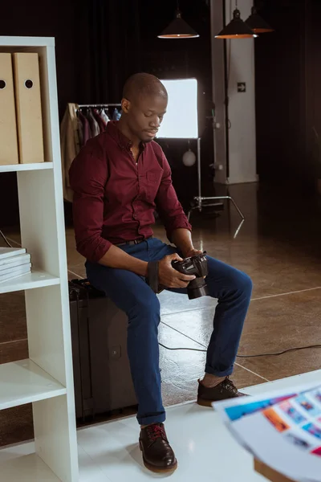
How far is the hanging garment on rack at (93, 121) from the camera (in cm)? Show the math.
Endpoints: (90, 109), (96, 136)
Real size: about 29.1 cm
Size in the image = sqrt((96 - 90)^2 + (136 - 109)^2) = 28 px
Focal length: about 720 px
Depth = focal length * real size / size in the image = 720 * 29.1 / 28 = 748.3 cm
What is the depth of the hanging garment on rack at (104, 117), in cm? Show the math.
Endpoints: (100, 109), (107, 123)
Real size: about 16.2 cm
Size in the image = sqrt((107 - 100)^2 + (123 - 109)^2) = 16 px
Depth = focal length * real size / size in the image = 720 * 16.2 / 16 = 729.0 cm
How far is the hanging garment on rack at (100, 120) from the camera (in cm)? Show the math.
Endpoints: (94, 108), (102, 131)
Real size: about 26.4 cm
Size in the image = sqrt((102 - 94)^2 + (131 - 108)^2) = 24 px
Depth = focal length * real size / size in the image = 720 * 26.4 / 24 = 792.0 cm
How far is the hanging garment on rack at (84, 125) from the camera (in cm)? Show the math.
Endpoints: (80, 109), (83, 145)
Real size: about 37.8 cm
Size in the image = sqrt((83 - 80)^2 + (145 - 109)^2) = 36 px
Depth = focal length * real size / size in the image = 720 * 37.8 / 36 = 756.0 cm
